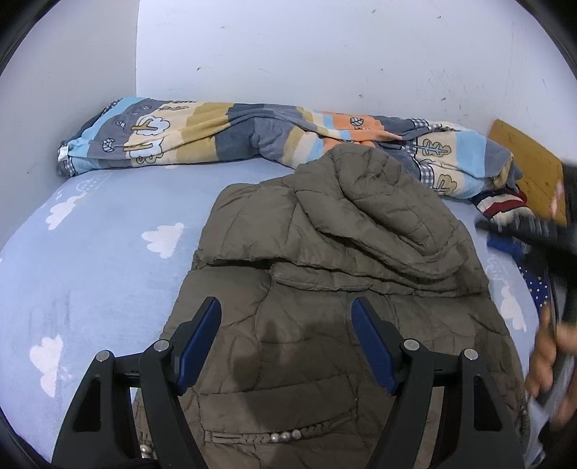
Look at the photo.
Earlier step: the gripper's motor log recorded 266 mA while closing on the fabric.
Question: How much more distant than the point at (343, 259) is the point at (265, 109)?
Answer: about 255 mm

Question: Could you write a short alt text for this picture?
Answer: A dark olive-brown padded garment lies on a pale blue sheet in front of a black gripper.

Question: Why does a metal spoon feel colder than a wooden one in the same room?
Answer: Metal conducts heat away from your hand faster than wood does.

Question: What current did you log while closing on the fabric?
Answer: It was 266 mA.

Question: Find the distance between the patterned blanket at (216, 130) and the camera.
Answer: about 494 mm

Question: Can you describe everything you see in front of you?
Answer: A dark olive-brown padded garment is spread over a pale blue sheet with white cloud-like shapes, with part of it folded up on top. Behind it, a colourful patterned blanket is bunched up along the far side, against a pale wall. Black gripper parts reach in from the bottom, and a blurry hand and another dark device are at the right edge.

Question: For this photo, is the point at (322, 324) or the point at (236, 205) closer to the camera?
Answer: the point at (322, 324)

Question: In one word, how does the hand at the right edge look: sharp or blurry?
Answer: Blurry

